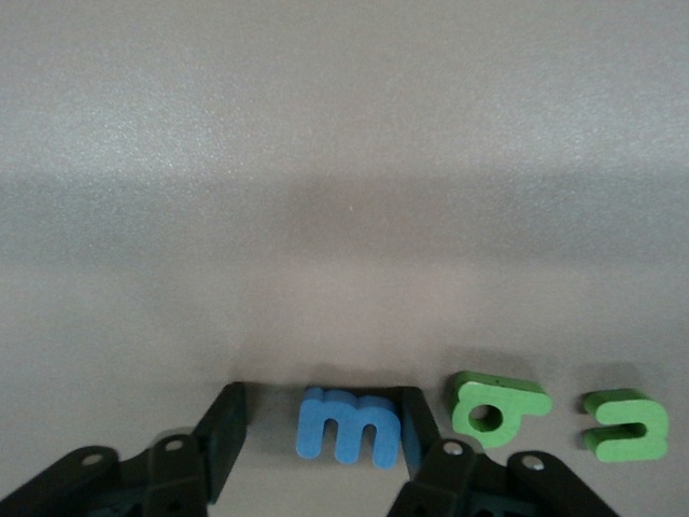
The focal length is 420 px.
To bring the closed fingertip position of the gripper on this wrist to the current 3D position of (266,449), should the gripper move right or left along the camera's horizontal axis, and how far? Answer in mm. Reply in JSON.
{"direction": "left", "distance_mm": 21}

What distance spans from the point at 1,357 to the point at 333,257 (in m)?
0.13

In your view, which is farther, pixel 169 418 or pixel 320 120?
pixel 169 418

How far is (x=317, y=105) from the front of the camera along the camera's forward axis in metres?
0.13

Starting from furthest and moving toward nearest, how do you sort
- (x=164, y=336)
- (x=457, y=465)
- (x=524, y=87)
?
(x=164, y=336) > (x=524, y=87) > (x=457, y=465)

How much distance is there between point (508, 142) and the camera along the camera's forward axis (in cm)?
13.3

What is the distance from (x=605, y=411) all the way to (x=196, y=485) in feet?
0.43

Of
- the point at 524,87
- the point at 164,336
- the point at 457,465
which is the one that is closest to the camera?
the point at 457,465

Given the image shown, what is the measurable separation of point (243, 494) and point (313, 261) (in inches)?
3.85

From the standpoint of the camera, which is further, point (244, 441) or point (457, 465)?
point (244, 441)

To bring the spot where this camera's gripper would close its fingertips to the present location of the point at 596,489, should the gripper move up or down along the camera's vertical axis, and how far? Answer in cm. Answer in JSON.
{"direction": "down", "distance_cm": 2.3}

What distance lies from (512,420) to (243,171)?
0.409ft

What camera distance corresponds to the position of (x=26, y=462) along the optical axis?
0.535ft

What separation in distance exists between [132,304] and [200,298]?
0.083 feet

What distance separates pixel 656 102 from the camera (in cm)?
12.9

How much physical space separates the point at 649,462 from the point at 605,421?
0.03 m

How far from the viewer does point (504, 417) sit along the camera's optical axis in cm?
14.3

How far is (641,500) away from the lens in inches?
6.13

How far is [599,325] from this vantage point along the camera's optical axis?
0.14 meters

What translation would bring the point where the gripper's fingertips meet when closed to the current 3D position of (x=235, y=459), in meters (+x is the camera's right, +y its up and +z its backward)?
(-0.029, -0.007, 0.018)

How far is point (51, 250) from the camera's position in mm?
147

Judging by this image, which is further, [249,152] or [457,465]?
[249,152]

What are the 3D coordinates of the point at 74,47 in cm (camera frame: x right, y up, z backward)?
(-8.8, 6.9, -13.3)

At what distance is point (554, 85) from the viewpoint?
0.13 meters

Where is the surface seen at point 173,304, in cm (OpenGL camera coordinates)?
(-6.2, -1.5, -14.8)

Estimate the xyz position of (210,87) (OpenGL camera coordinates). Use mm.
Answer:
(-44, 57, -134)

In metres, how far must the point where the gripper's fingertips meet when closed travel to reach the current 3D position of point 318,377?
0.02
